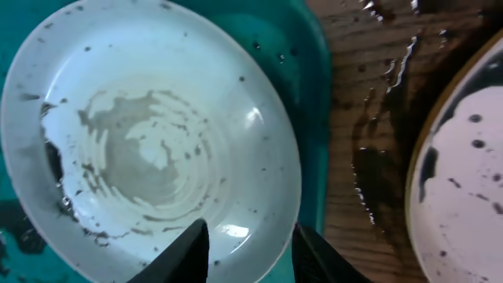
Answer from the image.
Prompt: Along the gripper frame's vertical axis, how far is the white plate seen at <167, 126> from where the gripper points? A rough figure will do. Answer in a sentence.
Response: Move 15 mm up.

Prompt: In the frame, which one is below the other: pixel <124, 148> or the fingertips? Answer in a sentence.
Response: In the frame, the fingertips are below pixel <124, 148>.

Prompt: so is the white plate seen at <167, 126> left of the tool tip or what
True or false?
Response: True.

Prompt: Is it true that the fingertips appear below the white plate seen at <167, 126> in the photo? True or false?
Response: True.

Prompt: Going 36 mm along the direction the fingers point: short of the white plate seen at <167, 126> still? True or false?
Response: True.

